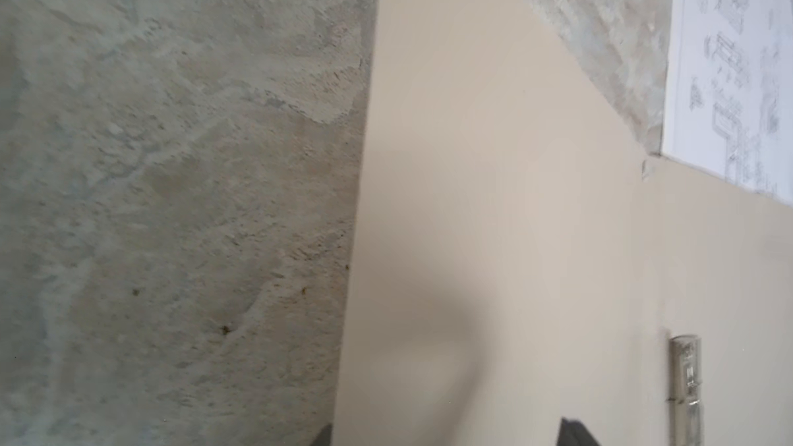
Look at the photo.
**If the gripper moves 10 inches in the direction it points, is it still short of the silver metal clip at [683, 346], or not? (Y/N)**
N.

**Looking at the image, is the silver metal clip at [683, 346] situated on the gripper's left or right?**
Right.

